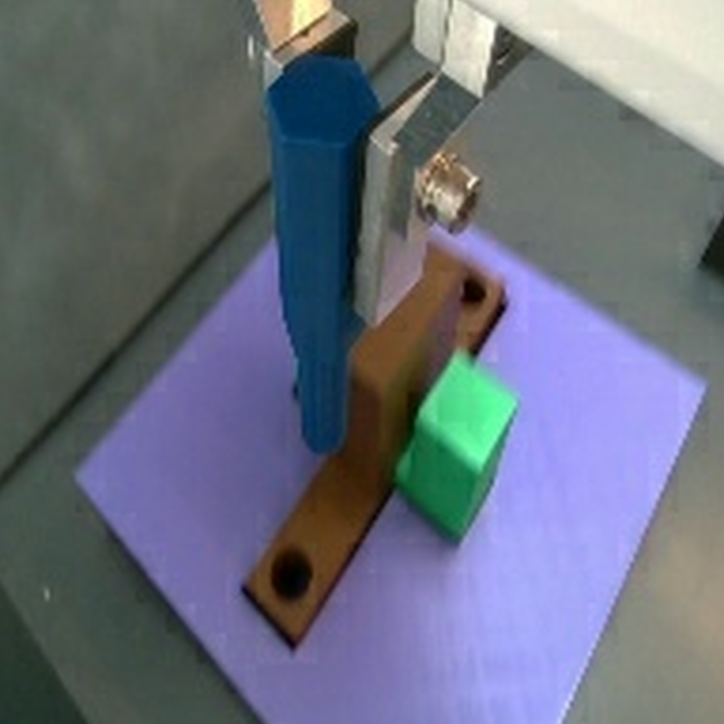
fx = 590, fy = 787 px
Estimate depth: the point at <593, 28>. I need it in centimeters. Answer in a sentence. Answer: The range from the camera to the point at <593, 28> is 6.8 cm.
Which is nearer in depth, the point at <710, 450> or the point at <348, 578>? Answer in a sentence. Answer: From the camera's viewpoint, the closer of the point at <710, 450> and the point at <348, 578> is the point at <348, 578>.
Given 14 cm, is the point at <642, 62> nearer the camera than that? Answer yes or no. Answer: yes
